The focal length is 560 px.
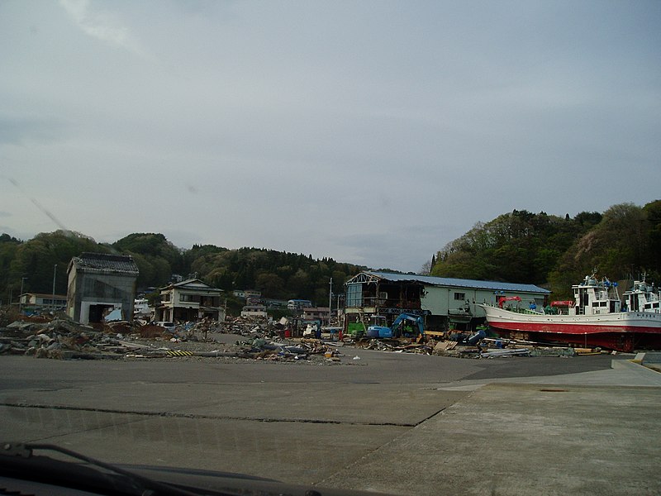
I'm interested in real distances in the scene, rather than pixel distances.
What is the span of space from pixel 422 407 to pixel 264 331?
4471 cm

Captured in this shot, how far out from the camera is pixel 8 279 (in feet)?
135

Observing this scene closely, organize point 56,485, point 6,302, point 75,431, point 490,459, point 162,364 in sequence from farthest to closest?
point 6,302 → point 162,364 → point 75,431 → point 490,459 → point 56,485

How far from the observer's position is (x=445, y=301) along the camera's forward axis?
197ft

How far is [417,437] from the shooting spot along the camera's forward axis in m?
7.48

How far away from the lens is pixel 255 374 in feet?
58.6

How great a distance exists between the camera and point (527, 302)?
210ft

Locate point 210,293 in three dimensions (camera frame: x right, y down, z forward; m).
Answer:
(-16.67, 6.36, 77.31)

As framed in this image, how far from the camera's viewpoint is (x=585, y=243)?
227 feet

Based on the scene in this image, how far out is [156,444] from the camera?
695 centimetres

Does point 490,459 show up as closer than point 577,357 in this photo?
Yes

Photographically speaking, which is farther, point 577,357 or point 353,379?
point 577,357

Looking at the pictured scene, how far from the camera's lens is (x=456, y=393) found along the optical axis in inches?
511

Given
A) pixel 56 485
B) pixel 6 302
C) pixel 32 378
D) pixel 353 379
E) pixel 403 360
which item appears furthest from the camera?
pixel 6 302

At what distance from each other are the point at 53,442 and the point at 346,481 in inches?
158

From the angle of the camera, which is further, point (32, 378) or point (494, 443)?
point (32, 378)

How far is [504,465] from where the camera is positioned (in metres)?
5.86

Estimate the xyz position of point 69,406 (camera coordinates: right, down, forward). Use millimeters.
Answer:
(-4505, 2734, 9633)

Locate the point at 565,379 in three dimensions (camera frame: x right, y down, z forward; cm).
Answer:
(710, 398, 1683)

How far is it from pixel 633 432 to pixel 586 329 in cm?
3773

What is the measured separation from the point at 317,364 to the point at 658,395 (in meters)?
14.0

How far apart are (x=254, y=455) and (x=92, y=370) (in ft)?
40.3

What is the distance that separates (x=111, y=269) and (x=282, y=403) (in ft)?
133
